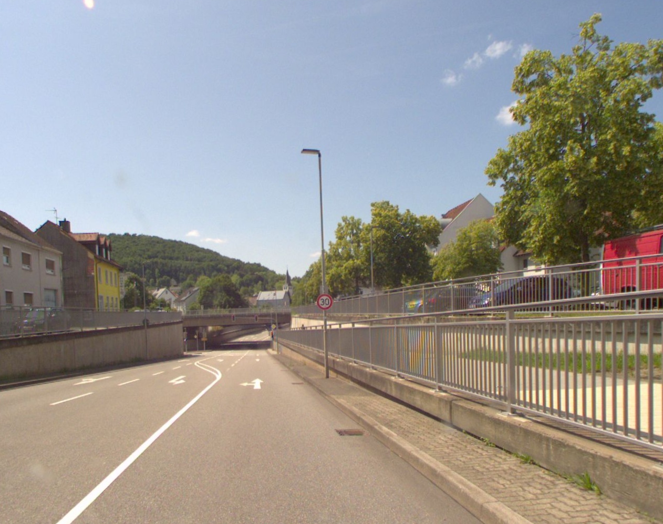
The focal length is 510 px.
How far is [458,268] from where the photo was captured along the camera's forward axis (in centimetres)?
5377

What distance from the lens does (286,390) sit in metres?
15.4

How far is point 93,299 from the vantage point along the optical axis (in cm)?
5389

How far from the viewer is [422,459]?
5820mm

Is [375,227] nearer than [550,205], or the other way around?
[550,205]

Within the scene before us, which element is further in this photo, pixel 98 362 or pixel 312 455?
pixel 98 362

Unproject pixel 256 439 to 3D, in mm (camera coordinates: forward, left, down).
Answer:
(7570, 1166, 2728)

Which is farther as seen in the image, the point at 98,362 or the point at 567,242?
the point at 98,362

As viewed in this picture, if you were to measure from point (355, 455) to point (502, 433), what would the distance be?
6.00 feet

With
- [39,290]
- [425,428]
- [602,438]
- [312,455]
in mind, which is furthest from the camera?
[39,290]

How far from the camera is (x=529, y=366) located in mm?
5859

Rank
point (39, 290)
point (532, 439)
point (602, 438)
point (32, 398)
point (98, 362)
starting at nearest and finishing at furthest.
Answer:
1. point (602, 438)
2. point (532, 439)
3. point (32, 398)
4. point (98, 362)
5. point (39, 290)

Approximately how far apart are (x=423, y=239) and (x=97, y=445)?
91.9 feet

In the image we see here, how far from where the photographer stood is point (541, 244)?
1874cm

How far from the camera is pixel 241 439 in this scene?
24.8 ft

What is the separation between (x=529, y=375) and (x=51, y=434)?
24.0ft

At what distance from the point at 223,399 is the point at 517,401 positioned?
867 centimetres

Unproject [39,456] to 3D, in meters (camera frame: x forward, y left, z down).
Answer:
(6.23, 3.96, 2.58)

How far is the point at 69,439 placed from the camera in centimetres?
735

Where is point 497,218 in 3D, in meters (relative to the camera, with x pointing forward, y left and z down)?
(21.23, -6.34, -1.54)

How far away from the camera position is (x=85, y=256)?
178 ft

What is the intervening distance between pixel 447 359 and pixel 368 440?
1.80 meters

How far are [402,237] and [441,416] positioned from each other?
25862 mm
